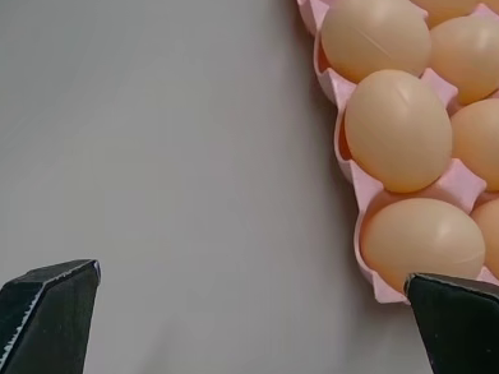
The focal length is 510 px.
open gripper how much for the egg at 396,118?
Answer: That'd be about 4.8 cm.
